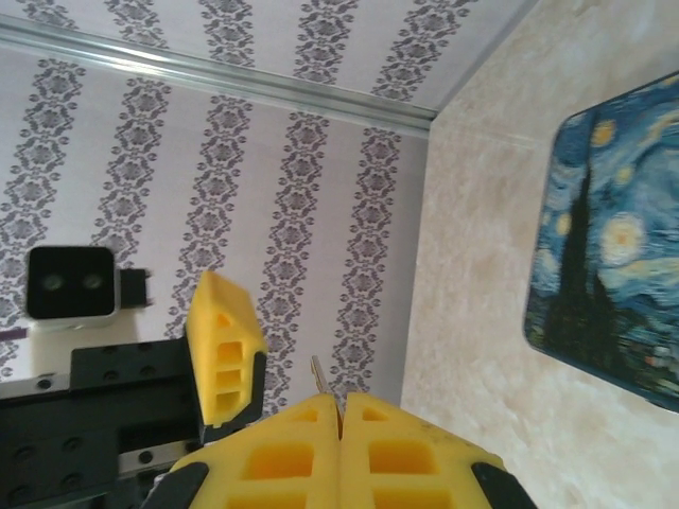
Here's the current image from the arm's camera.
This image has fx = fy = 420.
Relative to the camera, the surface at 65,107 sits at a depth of 662 mm.
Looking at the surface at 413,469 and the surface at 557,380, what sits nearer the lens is the surface at 413,469.
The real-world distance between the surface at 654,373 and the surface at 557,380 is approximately 168 mm.
